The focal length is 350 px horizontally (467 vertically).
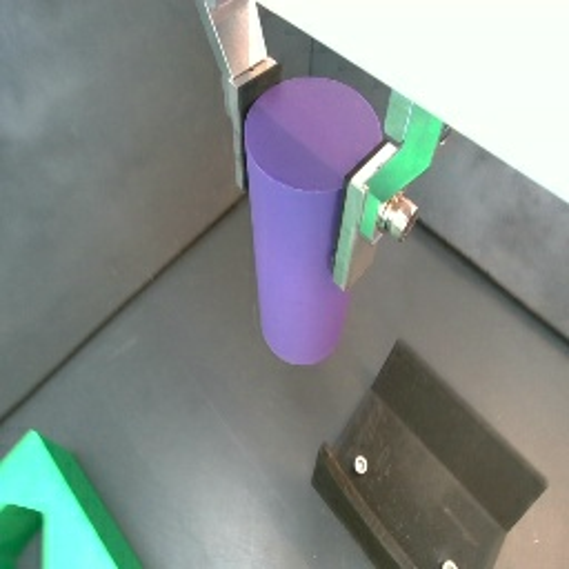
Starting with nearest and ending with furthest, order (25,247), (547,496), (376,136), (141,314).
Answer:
1. (376,136)
2. (547,496)
3. (25,247)
4. (141,314)

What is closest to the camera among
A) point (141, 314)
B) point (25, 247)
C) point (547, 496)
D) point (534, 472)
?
point (534, 472)

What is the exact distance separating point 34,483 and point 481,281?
393 mm

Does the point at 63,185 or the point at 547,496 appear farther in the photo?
the point at 63,185

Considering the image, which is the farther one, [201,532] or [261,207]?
[201,532]

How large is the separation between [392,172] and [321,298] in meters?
0.064

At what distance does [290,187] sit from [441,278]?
0.911 ft

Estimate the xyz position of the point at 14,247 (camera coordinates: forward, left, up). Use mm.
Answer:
(285, 218, 24)

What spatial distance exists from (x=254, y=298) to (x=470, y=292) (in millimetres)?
211

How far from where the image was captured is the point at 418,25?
2.63 inches

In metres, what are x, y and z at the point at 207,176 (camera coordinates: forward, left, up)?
(0.366, 0.074, 0.087)

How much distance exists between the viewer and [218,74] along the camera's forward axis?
36.3 cm

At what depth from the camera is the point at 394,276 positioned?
348 mm

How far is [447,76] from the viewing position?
0.067 m

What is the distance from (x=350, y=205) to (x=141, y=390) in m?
0.252

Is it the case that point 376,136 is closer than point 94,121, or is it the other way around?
point 376,136

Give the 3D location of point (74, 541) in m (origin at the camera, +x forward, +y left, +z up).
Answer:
(0.211, 0.125, -0.117)

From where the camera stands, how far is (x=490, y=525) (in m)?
0.248

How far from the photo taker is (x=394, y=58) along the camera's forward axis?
2.88 inches

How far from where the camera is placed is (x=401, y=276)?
34.8 cm

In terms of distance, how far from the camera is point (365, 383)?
30.2 cm

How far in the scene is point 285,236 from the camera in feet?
0.440

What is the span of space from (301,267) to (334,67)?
1.021 feet
